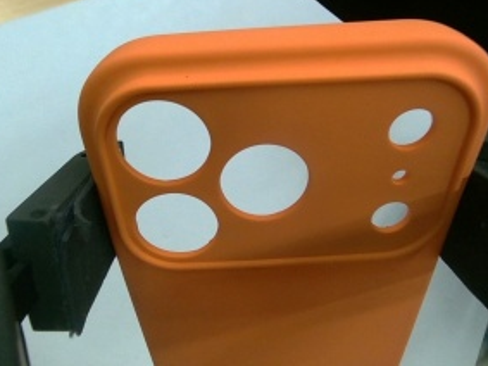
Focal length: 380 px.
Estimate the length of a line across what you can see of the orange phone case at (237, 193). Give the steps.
Actual size: about 7.6 cm
Edges: (101, 195), (462, 191)
Size in pixels = sqrt((462 - 101)^2 + (195 - 191)^2) = 361 px
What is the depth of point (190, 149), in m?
0.334
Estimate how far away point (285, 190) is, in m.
0.341
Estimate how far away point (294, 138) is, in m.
0.072
